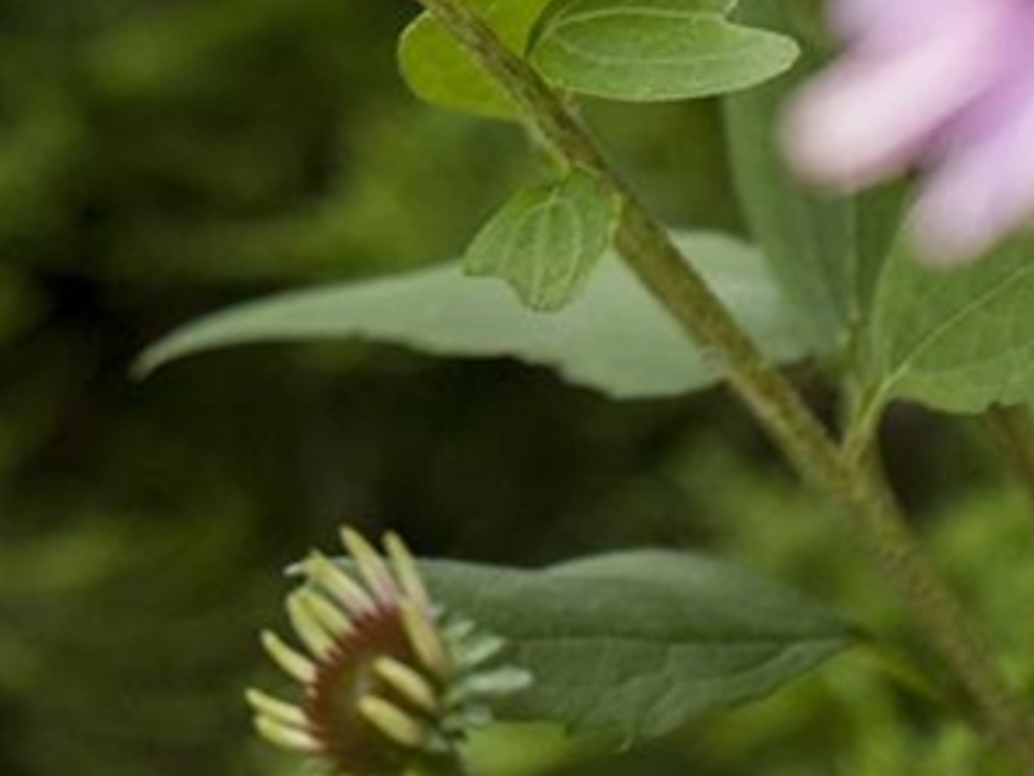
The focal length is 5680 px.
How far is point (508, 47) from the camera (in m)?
0.577
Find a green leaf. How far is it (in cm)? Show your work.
Location: (508, 330)
Endpoints: (137, 365), (794, 316)
Size in pixels = √((794 - 137)² + (365 - 316)²) = 659 px
Real size ≈ 8.1 cm
Depth = focal length · real size / size in pixels = 5680 · 8.1 / 659 = 69.8 cm
